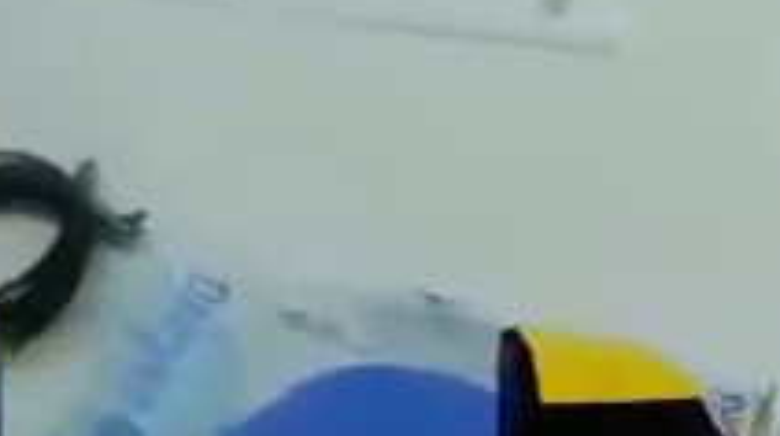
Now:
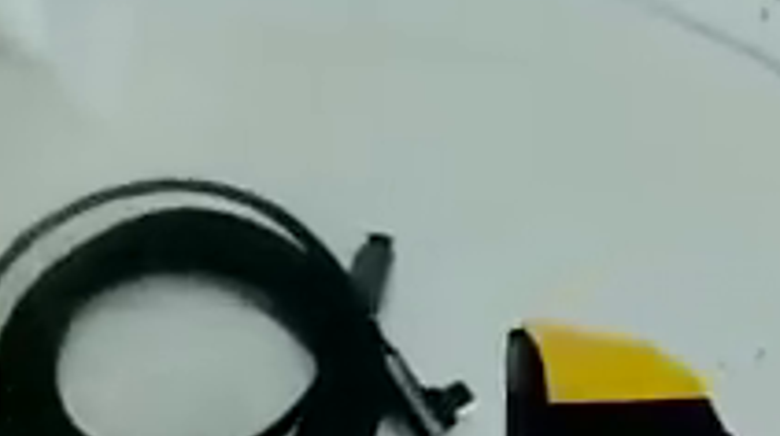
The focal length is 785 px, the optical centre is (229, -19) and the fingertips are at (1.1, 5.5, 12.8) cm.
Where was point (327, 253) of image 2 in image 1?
[102, 215]
